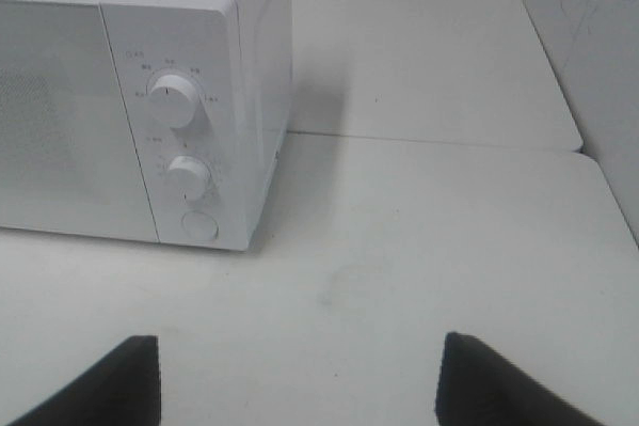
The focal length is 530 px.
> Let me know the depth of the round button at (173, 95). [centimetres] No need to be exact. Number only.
40
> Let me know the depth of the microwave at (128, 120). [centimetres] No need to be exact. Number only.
44
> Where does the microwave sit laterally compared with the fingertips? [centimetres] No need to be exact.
left by 13
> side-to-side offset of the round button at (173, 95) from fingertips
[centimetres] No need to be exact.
left by 9
